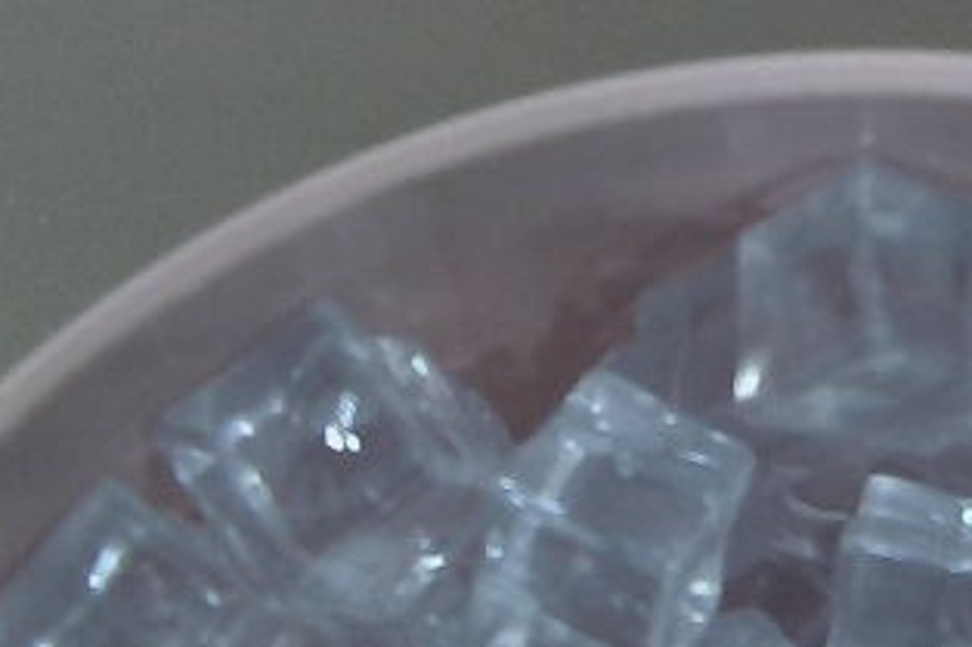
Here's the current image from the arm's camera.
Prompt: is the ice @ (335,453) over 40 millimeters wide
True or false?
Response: false

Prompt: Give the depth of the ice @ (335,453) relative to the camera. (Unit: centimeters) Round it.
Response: around 14 centimeters

